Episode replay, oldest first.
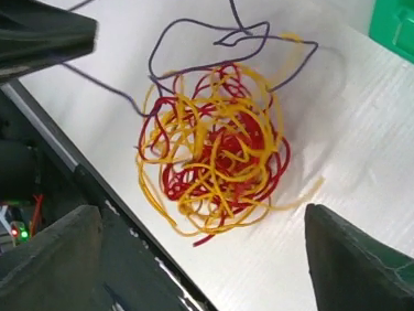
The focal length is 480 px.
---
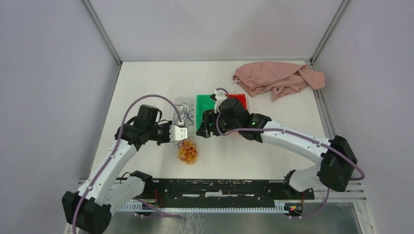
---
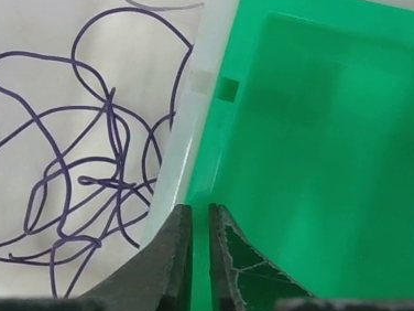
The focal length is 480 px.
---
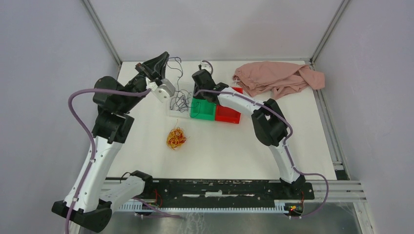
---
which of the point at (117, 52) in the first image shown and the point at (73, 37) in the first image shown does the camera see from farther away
Looks like the point at (117, 52) in the first image shown.
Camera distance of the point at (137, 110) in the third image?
The depth is 24.7 cm.
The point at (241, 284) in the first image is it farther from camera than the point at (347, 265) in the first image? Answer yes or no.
yes
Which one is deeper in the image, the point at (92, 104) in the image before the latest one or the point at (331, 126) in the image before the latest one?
The point at (92, 104) in the image before the latest one is more distant.
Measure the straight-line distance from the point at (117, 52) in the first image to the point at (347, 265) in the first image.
Approximately 33.1 cm.
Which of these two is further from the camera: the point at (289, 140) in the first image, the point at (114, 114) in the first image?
The point at (114, 114) in the first image is the farther one.
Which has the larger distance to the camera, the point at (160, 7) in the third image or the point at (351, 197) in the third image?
The point at (160, 7) in the third image sits farther back.
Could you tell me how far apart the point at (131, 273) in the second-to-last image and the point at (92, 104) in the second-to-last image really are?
Looks like 18.0 cm.
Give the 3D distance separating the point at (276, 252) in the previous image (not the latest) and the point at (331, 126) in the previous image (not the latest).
Somewhere around 6.1 cm.
